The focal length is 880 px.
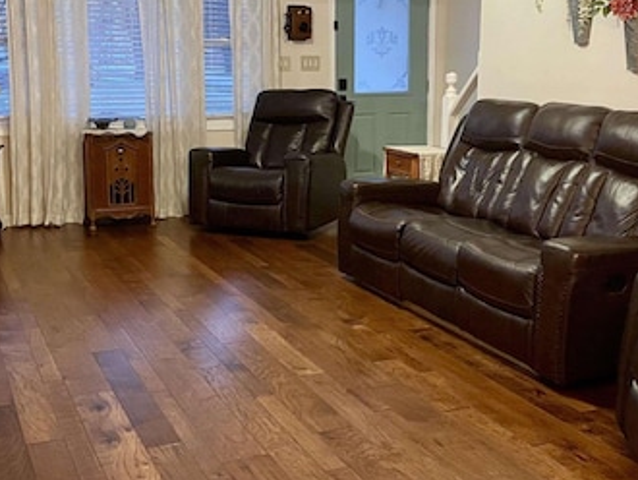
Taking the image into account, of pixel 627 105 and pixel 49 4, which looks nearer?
pixel 627 105

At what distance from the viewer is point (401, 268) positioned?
441 centimetres

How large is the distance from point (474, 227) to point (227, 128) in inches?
129

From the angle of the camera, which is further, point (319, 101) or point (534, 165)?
point (319, 101)

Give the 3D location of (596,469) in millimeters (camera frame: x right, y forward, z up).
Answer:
(873, 2770, -720)

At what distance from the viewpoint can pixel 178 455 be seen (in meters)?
2.87

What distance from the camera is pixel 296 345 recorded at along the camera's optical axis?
154 inches

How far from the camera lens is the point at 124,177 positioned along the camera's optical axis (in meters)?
6.51

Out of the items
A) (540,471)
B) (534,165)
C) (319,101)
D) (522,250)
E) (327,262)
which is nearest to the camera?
(540,471)

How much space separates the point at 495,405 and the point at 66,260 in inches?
125

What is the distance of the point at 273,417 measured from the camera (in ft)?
10.4

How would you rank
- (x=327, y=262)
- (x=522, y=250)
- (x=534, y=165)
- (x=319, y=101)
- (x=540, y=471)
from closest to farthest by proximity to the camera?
(x=540, y=471) < (x=522, y=250) < (x=534, y=165) < (x=327, y=262) < (x=319, y=101)

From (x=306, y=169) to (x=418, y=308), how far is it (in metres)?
1.88

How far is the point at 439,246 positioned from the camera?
406 cm

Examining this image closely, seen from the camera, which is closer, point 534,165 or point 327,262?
point 534,165

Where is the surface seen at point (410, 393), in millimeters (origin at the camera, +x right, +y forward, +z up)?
(353, 3380, -589)

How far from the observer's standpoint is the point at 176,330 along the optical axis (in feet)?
13.5

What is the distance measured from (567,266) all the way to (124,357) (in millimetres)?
1868

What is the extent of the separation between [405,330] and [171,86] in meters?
3.46

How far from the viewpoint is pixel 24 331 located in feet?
13.4

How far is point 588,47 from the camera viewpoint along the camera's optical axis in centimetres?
455

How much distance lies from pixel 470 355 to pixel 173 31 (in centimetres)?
400

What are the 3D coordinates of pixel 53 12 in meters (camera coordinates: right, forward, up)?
(-1.93, 6.34, 1.65)
